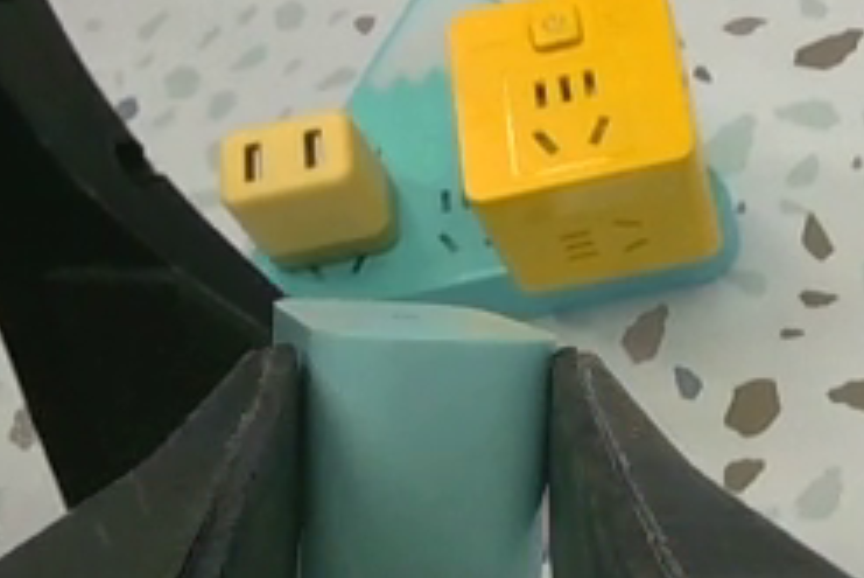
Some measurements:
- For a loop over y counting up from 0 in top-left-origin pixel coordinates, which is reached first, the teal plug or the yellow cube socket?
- The yellow cube socket.
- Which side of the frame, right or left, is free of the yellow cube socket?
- Left.
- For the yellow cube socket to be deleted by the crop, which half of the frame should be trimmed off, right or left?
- Right.
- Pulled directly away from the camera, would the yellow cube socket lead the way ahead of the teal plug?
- Yes.
